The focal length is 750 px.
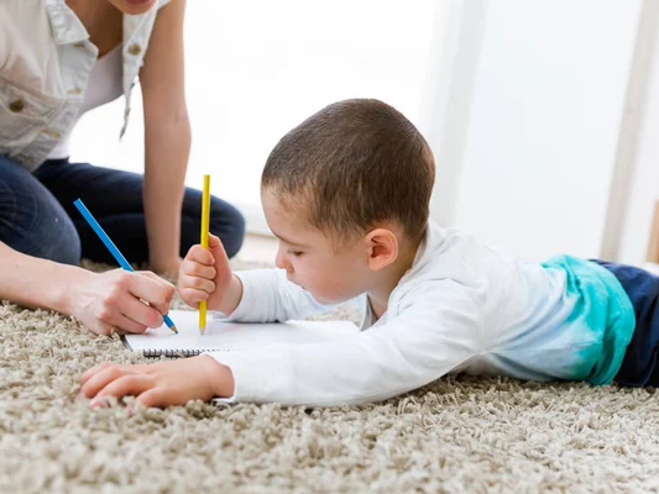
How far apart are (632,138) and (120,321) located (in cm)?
183

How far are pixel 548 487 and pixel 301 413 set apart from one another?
225 mm

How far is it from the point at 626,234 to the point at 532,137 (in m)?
0.42

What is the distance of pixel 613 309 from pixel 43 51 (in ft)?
2.97

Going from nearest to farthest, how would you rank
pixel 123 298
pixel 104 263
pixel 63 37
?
pixel 123 298 < pixel 63 37 < pixel 104 263

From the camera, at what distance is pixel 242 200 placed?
2503 mm

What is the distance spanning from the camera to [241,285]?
3.26 ft

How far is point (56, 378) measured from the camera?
2.32 ft

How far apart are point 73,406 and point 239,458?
6.2 inches

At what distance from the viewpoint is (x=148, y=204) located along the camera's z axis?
4.63 feet

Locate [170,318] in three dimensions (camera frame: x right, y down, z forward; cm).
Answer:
(-21, 9, 98)

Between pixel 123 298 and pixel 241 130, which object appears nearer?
pixel 123 298

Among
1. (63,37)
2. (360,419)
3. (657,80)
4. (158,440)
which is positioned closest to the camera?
(158,440)

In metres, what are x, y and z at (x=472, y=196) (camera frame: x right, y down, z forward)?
(0.45, -0.16, 2.34)

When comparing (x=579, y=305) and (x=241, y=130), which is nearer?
(x=579, y=305)

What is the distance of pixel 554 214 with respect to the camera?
2.25 metres

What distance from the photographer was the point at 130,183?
1524 mm

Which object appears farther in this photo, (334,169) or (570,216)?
(570,216)

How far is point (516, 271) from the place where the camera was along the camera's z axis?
957 mm

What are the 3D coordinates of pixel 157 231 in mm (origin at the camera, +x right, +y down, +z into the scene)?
(-320, -29, 1409)

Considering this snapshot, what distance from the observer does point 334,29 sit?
2397 mm

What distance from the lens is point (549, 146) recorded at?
7.30 ft

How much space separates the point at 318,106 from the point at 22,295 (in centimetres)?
163
